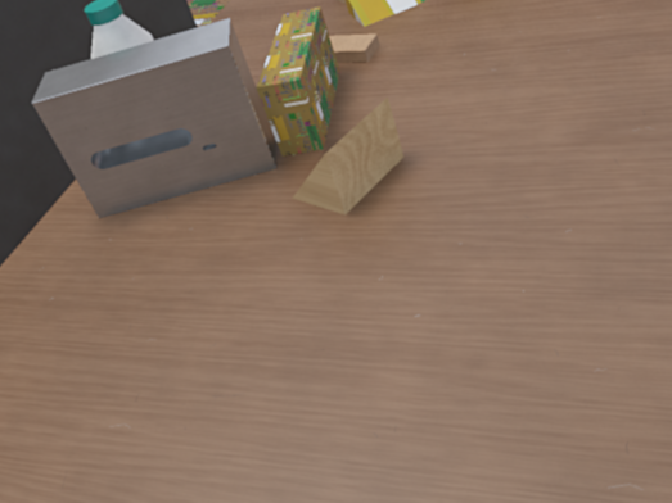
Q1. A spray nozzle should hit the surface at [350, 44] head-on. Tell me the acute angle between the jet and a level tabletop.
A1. 89 deg

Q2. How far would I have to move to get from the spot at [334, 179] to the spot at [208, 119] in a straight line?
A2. 5 in

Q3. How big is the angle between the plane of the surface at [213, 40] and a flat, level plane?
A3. 0 deg

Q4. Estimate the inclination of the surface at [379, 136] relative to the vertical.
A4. 0 deg

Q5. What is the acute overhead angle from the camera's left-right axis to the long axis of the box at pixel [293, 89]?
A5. 83 deg

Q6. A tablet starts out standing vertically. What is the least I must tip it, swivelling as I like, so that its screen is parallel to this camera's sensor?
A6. 39 deg

